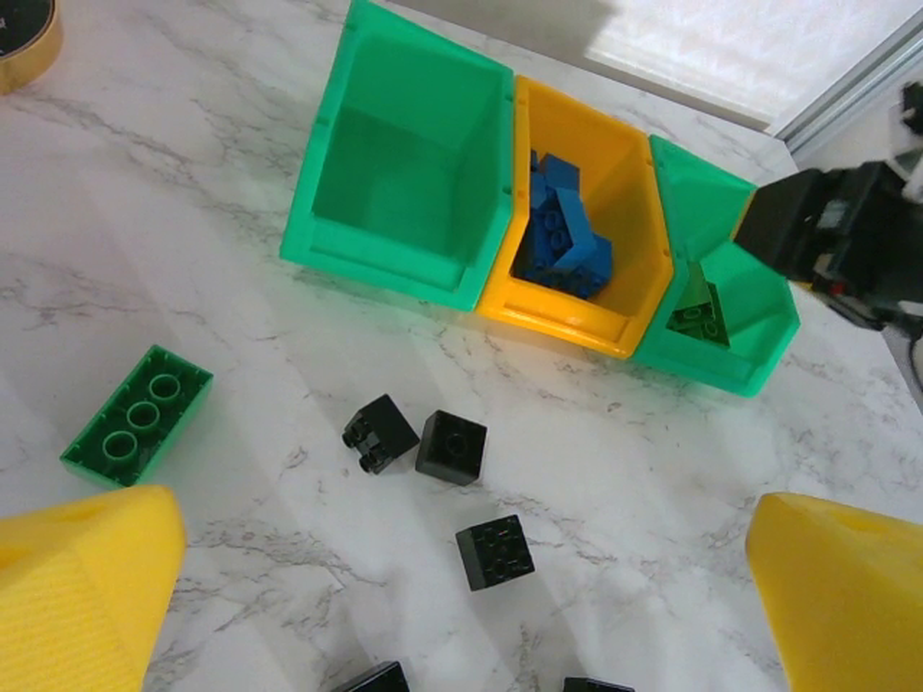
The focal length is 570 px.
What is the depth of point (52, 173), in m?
0.308
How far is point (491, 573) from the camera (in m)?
0.289
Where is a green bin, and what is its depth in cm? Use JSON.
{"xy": [401, 208], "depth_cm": 40.3}
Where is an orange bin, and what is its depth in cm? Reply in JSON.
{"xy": [610, 152], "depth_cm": 45.0}
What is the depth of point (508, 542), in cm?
30.1
